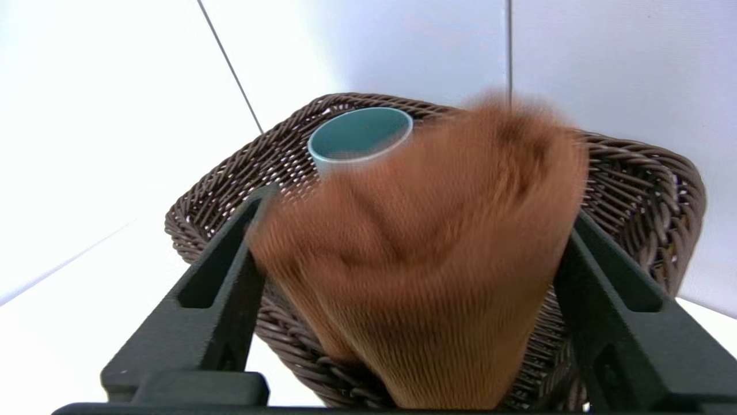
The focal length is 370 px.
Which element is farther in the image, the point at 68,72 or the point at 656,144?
the point at 68,72

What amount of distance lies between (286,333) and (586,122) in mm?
201

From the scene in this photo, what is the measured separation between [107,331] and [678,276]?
429 mm

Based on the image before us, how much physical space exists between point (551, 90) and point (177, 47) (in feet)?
1.414

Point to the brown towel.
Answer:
(426,260)

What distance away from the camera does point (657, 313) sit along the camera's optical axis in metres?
0.076

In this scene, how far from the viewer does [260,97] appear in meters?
0.508

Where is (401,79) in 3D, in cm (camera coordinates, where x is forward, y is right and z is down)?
(30.3, 2.4, -10.6)

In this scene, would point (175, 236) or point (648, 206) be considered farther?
point (175, 236)

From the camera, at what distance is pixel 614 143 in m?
0.203

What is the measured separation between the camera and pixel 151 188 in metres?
0.490

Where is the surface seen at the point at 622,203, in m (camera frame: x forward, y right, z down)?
(0.198, 0.134, -0.004)

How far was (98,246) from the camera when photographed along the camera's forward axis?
0.465m

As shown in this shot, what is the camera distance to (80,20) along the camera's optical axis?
0.379 meters

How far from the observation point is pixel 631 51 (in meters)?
0.179

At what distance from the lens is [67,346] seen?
1.136ft

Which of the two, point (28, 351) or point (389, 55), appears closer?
point (389, 55)

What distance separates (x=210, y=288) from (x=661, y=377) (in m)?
0.091
